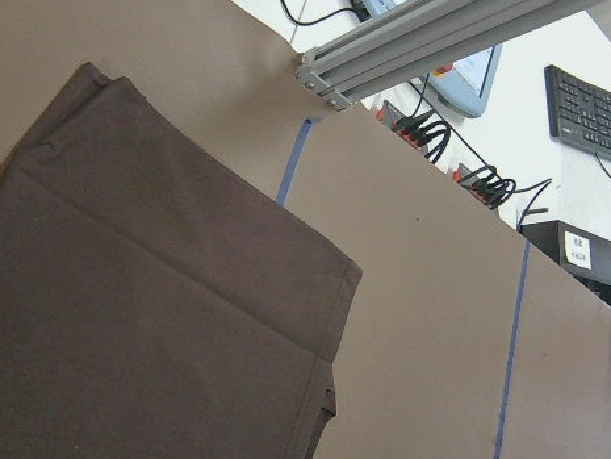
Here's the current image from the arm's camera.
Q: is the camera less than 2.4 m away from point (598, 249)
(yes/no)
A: yes
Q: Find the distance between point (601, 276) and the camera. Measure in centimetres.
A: 105.3 cm
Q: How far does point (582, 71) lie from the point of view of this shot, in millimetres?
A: 1280 mm
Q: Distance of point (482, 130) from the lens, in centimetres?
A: 100.4 cm
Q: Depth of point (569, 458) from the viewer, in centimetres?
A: 85.0 cm
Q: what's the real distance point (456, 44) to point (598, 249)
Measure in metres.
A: 0.690 m
